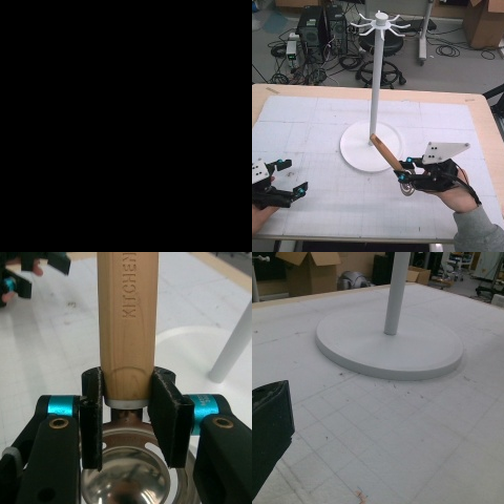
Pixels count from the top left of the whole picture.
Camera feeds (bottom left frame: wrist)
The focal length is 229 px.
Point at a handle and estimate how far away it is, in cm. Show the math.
Pixel: (127, 315)
Edge pixels: (100, 330), (154, 330)
Size in the image = 154 − 100 = 54 px
Actual size ≈ 2.2 cm
Depth = focal length × actual size / size in the image = 229 × 2.2 / 54 = 9.3 cm
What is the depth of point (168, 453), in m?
0.077
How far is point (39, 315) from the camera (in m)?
0.394
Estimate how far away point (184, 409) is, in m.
0.070
